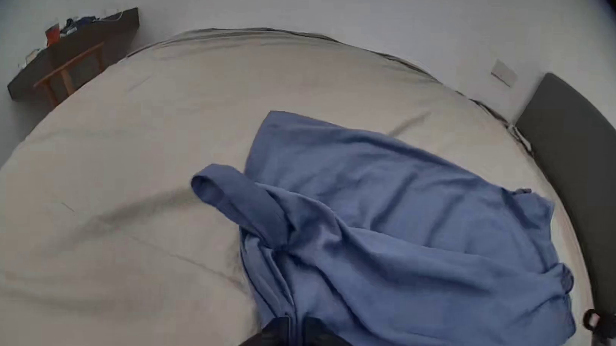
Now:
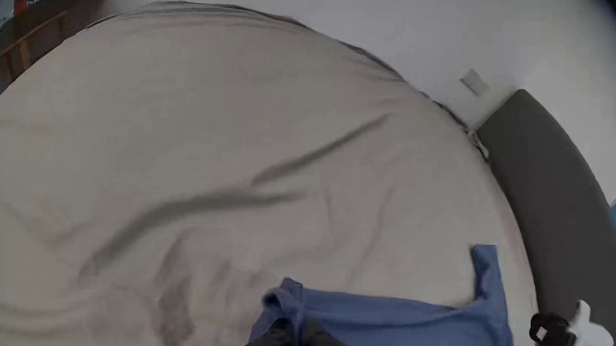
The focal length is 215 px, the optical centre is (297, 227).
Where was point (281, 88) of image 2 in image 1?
[325, 94]
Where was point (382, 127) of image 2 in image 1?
[425, 124]
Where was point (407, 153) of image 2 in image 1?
[452, 147]
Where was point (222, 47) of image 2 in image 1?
[263, 64]
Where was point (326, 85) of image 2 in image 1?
[366, 89]
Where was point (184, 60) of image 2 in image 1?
[231, 76]
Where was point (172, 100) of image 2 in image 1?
[228, 108]
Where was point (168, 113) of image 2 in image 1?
[226, 119]
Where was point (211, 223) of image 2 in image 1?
hidden
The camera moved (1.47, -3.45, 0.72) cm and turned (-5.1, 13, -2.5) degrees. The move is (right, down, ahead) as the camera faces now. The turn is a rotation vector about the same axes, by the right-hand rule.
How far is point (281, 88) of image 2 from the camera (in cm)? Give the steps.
In image 1: (325, 94)
Lens distortion: too large to triangulate
Estimated depth ≈ 32.2 cm
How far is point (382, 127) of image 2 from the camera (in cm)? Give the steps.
In image 1: (425, 124)
Lens distortion: too large to triangulate
Estimated depth ≈ 39.6 cm
